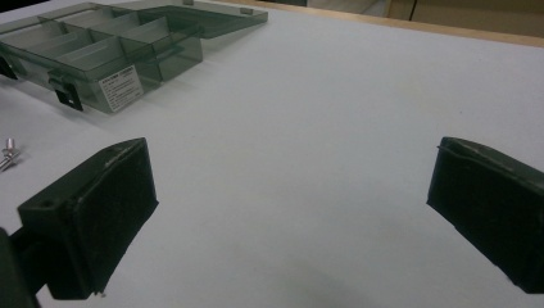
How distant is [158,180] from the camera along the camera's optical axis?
0.18 metres

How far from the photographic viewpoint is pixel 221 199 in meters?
0.17

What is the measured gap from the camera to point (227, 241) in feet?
0.49

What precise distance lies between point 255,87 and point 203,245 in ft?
0.55

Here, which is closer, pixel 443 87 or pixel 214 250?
pixel 214 250

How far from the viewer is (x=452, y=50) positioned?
0.31 m

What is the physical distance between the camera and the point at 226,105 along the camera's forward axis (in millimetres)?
248

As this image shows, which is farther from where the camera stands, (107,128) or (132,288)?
(107,128)

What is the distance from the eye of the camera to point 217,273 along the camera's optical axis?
13.8cm

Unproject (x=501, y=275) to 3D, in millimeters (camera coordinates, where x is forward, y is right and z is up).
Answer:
(132, 109, -58)

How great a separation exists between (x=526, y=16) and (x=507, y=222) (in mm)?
1604

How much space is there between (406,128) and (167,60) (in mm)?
225

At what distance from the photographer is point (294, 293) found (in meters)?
0.13

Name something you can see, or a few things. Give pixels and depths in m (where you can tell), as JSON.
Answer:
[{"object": "box", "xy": [96, 58], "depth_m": 0.255}, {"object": "screw", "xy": [8, 154]}]

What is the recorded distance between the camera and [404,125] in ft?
0.72

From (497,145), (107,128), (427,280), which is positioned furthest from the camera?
(107,128)

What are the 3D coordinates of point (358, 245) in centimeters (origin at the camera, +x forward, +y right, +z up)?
(14.6, 4.6, -4.8)

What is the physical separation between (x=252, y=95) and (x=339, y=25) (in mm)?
215
